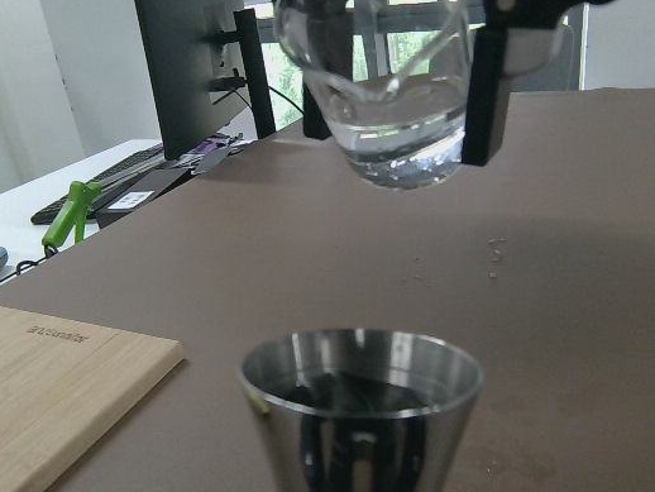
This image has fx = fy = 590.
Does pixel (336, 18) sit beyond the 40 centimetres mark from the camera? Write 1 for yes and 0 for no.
0
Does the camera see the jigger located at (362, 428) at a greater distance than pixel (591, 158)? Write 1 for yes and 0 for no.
0
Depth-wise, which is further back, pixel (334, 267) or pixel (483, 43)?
Pixel (334, 267)
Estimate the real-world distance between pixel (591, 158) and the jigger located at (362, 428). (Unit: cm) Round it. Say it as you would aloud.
Seventy-nine centimetres
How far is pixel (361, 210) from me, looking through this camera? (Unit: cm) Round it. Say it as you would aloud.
Seventy-five centimetres
